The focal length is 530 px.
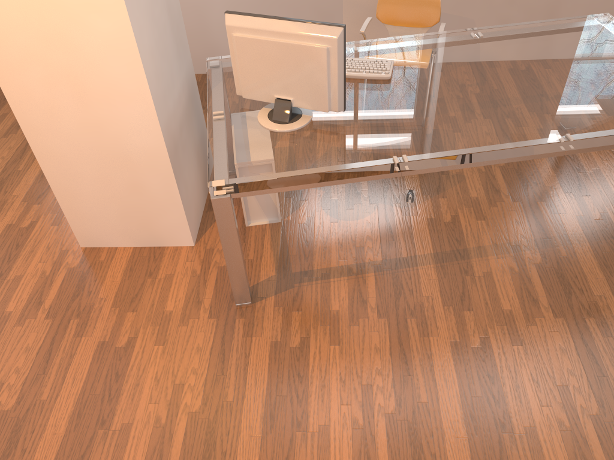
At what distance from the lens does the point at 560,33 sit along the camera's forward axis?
2814mm

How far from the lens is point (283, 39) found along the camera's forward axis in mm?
2127

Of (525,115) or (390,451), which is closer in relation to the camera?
(390,451)

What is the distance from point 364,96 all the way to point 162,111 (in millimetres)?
919

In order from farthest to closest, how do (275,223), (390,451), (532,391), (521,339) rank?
(275,223)
(521,339)
(532,391)
(390,451)

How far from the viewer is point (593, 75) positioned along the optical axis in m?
2.49

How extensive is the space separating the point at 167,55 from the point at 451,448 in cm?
207

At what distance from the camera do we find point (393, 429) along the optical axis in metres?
2.09

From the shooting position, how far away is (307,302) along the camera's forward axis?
8.40 ft

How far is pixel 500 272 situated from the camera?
2633 mm

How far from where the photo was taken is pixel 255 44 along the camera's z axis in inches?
85.7

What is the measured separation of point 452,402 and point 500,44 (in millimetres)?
1822

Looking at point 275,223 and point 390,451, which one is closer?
point 390,451

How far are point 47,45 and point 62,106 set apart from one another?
28 centimetres

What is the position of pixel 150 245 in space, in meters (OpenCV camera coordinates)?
(-0.85, 0.08, 2.88)

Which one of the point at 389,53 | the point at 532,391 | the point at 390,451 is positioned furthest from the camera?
the point at 389,53

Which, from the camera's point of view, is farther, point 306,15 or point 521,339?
point 306,15

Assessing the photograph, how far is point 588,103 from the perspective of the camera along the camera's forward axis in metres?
2.32

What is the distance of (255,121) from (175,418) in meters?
1.30

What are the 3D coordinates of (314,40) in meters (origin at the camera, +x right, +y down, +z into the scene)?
(0.03, -0.74, 2.08)

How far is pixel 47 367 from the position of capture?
7.78 ft

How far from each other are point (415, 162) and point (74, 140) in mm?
1519

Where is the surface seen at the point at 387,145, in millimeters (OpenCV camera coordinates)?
(330, -347, 2175)
